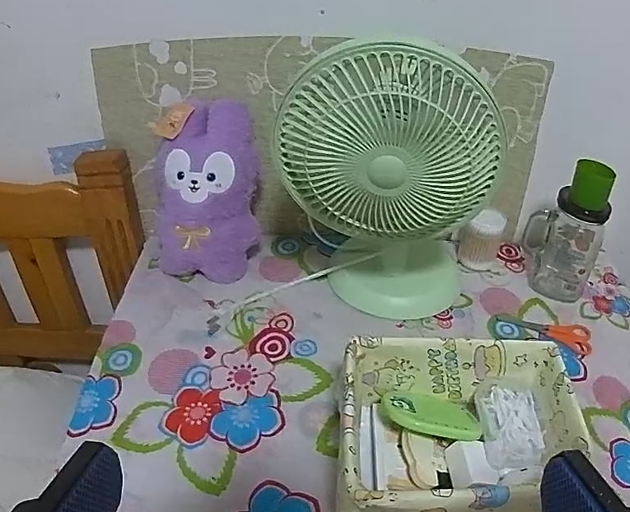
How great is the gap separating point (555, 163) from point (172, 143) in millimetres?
536

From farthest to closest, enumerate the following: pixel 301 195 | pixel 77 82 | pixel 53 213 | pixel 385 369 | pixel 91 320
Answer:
1. pixel 91 320
2. pixel 53 213
3. pixel 77 82
4. pixel 301 195
5. pixel 385 369

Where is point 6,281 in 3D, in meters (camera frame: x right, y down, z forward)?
(-0.554, 0.035, 0.787)

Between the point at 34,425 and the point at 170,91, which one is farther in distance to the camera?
the point at 170,91

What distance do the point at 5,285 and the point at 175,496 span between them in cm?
60.4

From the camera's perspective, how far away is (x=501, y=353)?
438 millimetres

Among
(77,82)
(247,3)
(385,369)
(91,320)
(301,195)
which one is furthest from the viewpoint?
(91,320)

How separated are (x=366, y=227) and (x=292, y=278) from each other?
188mm

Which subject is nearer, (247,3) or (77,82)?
(247,3)

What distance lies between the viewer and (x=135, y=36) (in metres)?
0.577

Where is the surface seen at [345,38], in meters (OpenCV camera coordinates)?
(0.036, -0.271, 0.586)

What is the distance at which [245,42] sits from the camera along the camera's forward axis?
59.0 cm

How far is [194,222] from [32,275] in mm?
361

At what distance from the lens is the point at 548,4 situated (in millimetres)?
544

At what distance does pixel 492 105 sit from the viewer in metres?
0.415

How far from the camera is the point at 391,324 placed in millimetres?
598

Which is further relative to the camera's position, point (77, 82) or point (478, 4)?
point (77, 82)

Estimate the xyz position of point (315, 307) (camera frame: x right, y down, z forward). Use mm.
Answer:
(0, 63, 622)

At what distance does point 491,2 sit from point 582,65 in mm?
160

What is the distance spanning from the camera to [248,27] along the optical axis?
0.578 m

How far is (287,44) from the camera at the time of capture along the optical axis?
591 millimetres

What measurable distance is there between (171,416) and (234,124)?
356 mm

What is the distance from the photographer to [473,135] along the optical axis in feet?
1.379
